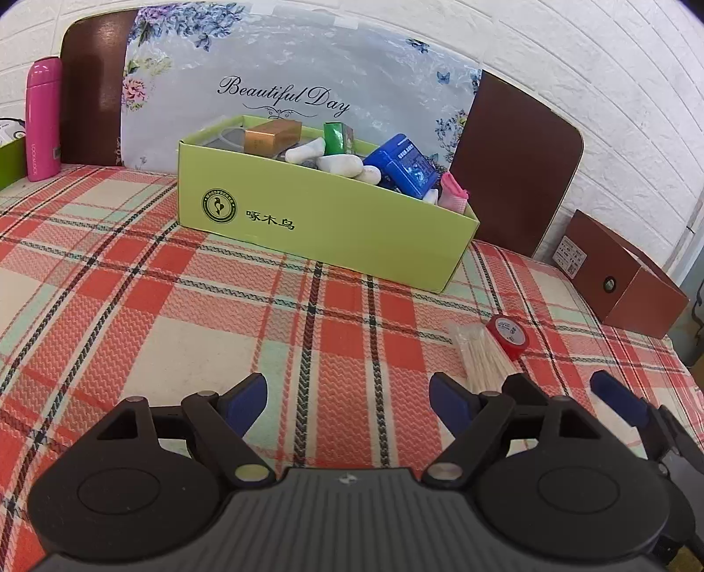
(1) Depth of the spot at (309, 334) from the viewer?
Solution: It's roughly 237 millimetres from the lens.
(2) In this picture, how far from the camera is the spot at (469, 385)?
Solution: Around 237 millimetres.
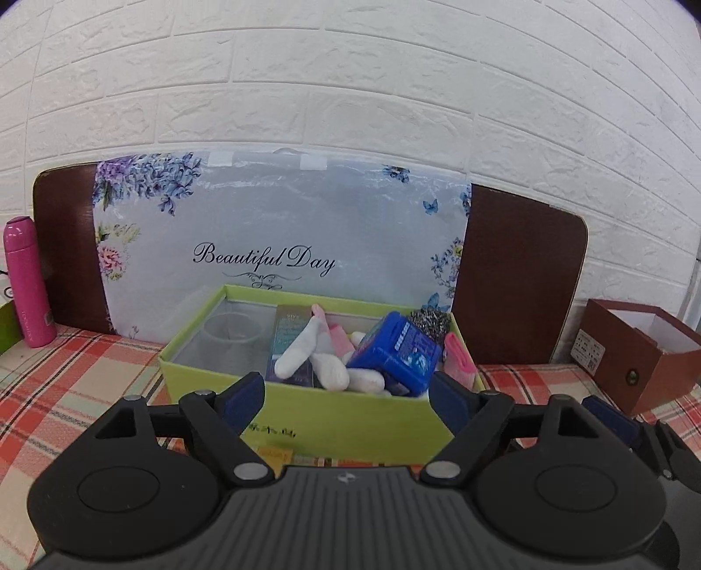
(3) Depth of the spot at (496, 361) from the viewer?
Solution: It's roughly 448 millimetres from the lens.
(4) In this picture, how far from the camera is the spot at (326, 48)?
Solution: Around 300 millimetres.
